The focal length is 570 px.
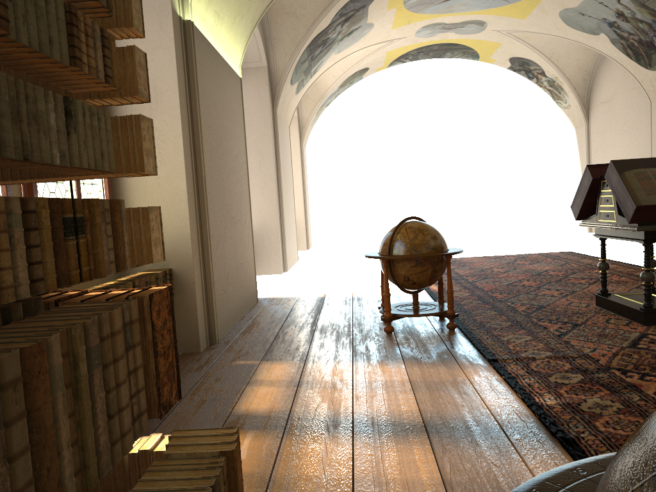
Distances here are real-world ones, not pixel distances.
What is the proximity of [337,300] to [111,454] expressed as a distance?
781 centimetres

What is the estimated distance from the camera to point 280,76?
47.3 ft

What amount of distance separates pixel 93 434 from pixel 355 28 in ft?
53.0

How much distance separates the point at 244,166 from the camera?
9811 millimetres

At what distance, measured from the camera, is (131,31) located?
8.53 ft

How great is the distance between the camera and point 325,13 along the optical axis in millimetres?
13515

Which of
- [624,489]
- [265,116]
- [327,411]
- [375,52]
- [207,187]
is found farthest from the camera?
[375,52]

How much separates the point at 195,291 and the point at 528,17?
1577cm

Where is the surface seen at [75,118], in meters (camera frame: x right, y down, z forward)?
(-0.94, -0.52, 2.13)

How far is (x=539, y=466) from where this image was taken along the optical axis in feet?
11.2

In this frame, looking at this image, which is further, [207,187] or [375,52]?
[375,52]

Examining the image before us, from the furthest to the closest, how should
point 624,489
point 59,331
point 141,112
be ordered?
1. point 141,112
2. point 59,331
3. point 624,489

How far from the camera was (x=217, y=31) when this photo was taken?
821 cm

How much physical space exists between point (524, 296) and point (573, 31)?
1246 cm

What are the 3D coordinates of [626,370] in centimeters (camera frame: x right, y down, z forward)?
(264, 100, 502)

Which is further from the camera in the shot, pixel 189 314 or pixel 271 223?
pixel 271 223

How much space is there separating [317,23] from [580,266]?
27.2ft

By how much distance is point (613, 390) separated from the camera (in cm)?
454

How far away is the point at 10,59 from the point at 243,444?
293 centimetres

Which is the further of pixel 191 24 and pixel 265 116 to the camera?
pixel 265 116

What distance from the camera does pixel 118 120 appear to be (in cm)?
258

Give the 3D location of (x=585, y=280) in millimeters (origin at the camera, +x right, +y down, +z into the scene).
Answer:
(4621, 423, 10205)

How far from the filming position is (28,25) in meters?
1.75
